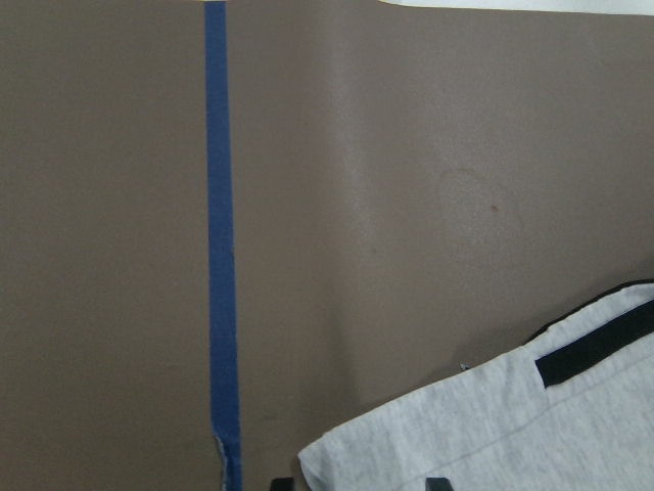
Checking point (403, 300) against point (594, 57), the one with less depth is point (403, 300).
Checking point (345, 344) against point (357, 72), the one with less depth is point (345, 344).
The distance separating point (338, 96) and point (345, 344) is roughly 115 mm.
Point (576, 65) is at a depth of 251 mm.
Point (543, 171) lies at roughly 226 mm from the camera.
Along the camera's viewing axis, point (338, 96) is 224 mm out.
